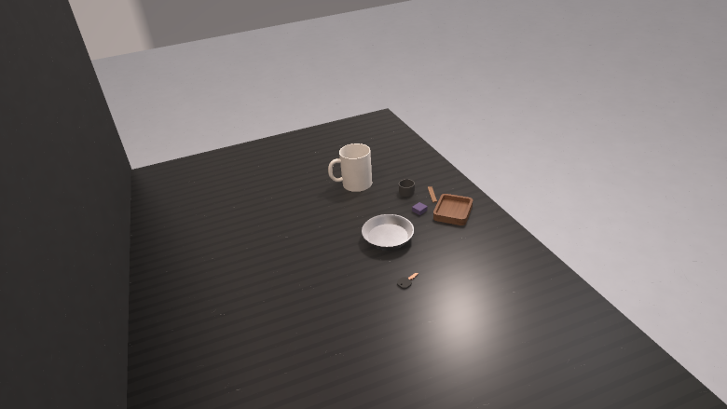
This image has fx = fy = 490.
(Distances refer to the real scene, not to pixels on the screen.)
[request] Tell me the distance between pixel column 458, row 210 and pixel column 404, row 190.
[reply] 13.5 cm
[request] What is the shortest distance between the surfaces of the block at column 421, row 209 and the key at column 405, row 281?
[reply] 18.9 cm
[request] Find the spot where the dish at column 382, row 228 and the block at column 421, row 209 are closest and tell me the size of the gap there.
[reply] 5.2 cm
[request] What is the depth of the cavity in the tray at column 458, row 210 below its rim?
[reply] 1.2 cm
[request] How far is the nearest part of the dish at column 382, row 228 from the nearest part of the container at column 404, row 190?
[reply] 10.4 cm
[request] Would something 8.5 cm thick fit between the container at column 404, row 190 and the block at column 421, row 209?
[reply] no
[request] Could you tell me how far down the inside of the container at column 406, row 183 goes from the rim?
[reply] 2.2 cm
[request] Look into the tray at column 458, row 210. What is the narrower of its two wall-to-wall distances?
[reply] 6.2 cm
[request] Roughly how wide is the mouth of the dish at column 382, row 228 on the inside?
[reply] 10.6 cm
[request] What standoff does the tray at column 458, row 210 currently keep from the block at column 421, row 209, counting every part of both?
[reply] 1.9 cm
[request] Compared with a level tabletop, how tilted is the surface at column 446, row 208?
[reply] 0°
